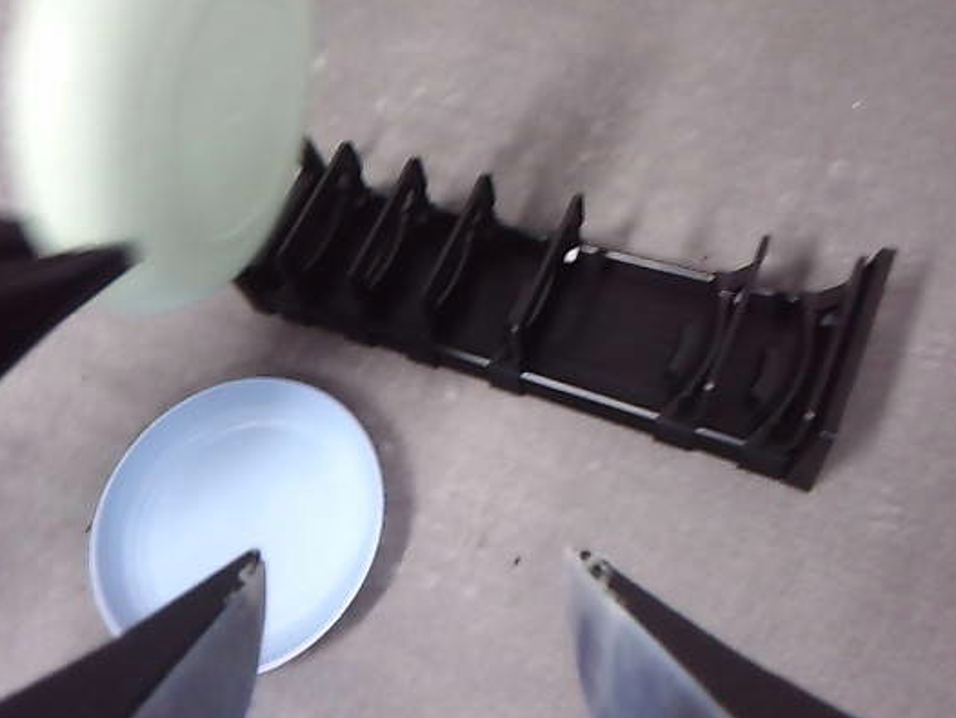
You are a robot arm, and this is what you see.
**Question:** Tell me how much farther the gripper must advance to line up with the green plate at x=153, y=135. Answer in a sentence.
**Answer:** Counting only the direction the gripper points, the green plate at x=153, y=135 is ahead of the jaw tips by 0.268 m.

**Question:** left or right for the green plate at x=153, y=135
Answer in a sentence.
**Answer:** Horizontally, the green plate at x=153, y=135 is offset from the gripper to the left.

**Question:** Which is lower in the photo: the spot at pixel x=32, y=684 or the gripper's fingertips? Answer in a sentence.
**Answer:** The spot at pixel x=32, y=684 is lower in the photo.

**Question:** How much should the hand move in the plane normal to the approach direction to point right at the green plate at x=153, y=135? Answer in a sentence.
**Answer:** To center the green plate at x=153, y=135 on the tool axis, the gripper moves 0.122 m to the left and 0.056 m up.

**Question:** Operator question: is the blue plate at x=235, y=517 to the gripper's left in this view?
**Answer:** yes

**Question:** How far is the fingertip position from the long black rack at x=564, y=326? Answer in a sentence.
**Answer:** Measured from the fingertips, the long black rack is 0.426 m away.

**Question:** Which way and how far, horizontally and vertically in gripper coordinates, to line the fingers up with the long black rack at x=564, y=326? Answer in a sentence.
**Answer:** To center the long black rack at x=564, y=326 on the tool axis, the gripper moves 0.089 m to the right and 0.070 m down.

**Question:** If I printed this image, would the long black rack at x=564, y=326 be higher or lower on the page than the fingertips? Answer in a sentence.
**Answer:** In the image, the long black rack at x=564, y=326 appears higher than the fingertips.

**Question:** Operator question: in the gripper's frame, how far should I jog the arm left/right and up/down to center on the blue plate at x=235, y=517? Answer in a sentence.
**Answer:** To center the blue plate at x=235, y=517 on the tool axis, the gripper moves 0.130 m to the left and 0.191 m down.

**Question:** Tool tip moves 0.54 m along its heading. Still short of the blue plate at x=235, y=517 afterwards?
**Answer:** no

